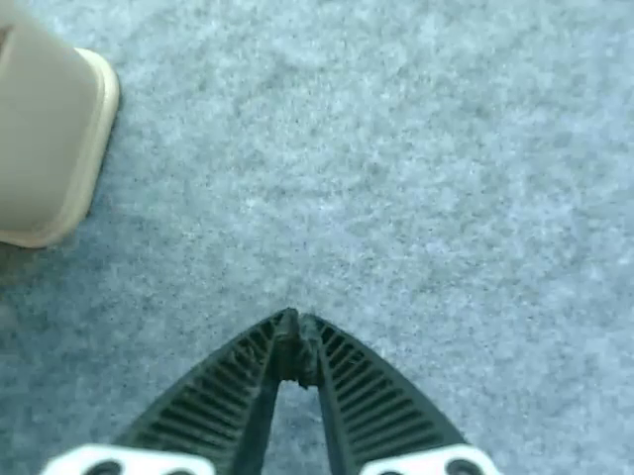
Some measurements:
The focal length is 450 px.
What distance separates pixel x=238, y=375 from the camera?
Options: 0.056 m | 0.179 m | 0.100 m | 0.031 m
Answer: 0.100 m
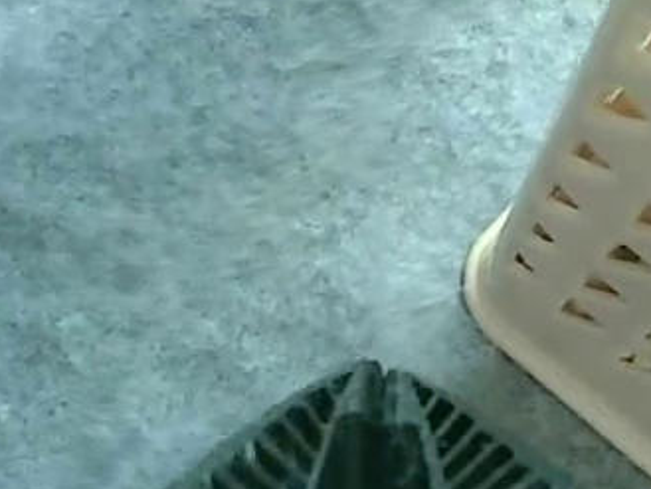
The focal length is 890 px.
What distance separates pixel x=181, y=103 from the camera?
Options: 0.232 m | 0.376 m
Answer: 0.232 m
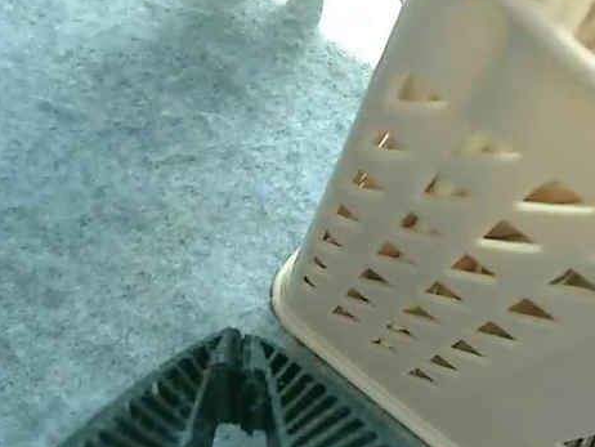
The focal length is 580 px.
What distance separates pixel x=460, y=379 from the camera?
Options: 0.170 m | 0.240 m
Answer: 0.170 m
